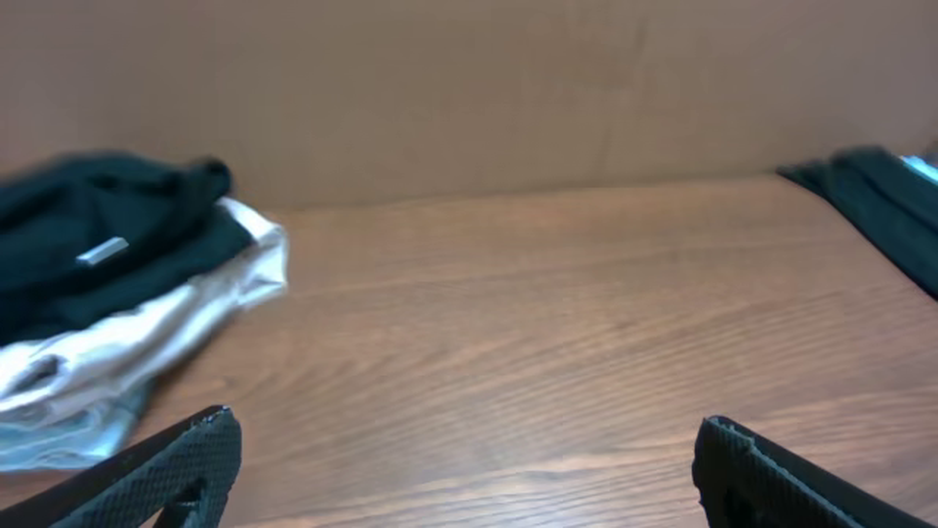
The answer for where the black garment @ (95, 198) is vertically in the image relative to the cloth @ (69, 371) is up.
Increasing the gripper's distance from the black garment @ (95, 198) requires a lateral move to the right.
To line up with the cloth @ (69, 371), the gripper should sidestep left.
